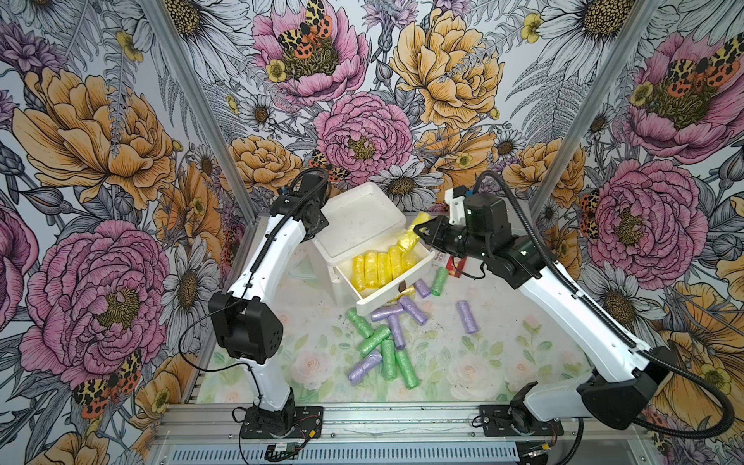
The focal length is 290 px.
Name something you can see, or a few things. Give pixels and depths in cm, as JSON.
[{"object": "purple roll diagonal", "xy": [422, 318], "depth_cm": 92.1}, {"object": "purple roll", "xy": [471, 326], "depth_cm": 90.8}, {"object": "purple roll", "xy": [375, 358], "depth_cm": 83.3}, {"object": "purple roll vertical", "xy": [393, 322], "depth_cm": 90.7}, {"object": "green roll", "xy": [409, 374], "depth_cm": 81.4}, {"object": "green roll diagonal", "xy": [381, 334], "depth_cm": 87.7}]
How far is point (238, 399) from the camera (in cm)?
79.6
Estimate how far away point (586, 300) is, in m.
0.445
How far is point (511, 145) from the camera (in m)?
1.037
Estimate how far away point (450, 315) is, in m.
0.956
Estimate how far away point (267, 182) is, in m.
1.153
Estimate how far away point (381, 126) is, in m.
0.983
